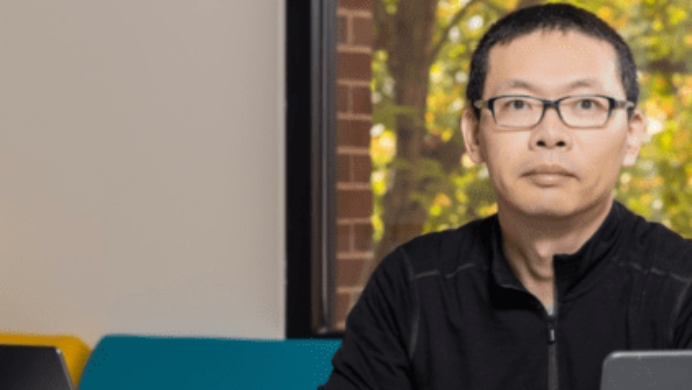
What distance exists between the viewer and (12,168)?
4157 millimetres

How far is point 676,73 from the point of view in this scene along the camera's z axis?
3.53m

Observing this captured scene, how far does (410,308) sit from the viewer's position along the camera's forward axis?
2.28 m

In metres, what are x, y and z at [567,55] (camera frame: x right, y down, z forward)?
(0.33, -0.21, 2.17)

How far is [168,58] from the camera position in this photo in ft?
12.9

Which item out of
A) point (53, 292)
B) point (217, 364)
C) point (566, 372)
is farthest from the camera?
point (53, 292)

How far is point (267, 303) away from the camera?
3.76 m

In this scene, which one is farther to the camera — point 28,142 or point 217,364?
point 28,142

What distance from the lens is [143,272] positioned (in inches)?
155

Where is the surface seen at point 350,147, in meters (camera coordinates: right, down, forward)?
(0.01, -0.12, 3.86)

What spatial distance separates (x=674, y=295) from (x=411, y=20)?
69.8 inches

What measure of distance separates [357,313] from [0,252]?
209 centimetres

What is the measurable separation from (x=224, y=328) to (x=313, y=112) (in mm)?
601

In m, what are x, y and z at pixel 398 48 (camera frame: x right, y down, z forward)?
(0.14, -0.38, 3.82)

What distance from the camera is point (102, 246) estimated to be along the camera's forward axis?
158 inches

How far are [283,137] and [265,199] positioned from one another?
0.55 ft

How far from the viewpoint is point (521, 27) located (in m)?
2.23

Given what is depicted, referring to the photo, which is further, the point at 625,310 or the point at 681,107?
the point at 681,107

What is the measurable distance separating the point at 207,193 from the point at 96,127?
0.39 m

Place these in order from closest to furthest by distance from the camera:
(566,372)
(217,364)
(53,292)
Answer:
1. (566,372)
2. (217,364)
3. (53,292)

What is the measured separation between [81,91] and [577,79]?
218 cm

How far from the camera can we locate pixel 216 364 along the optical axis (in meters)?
3.39

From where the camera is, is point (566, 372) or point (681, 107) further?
point (681, 107)
